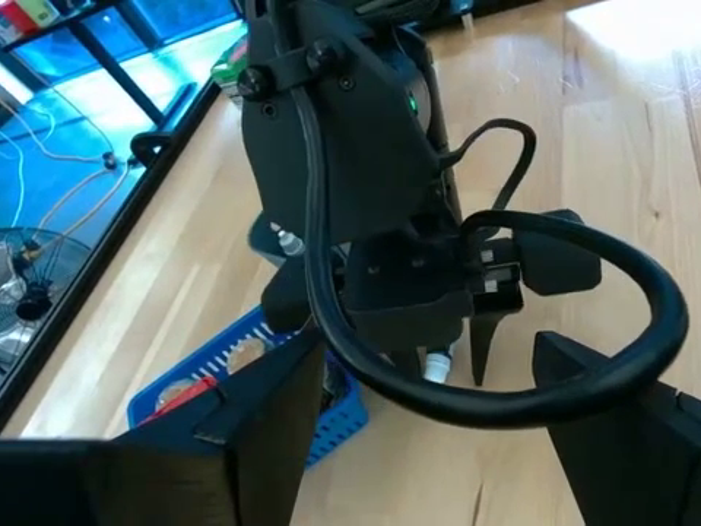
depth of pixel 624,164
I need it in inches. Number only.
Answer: 14.2
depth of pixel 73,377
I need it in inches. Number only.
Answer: 19.5
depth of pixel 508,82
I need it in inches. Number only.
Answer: 19.2
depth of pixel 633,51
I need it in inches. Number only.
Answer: 17.1
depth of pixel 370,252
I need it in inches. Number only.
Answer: 8.5
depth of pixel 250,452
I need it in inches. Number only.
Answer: 2.5
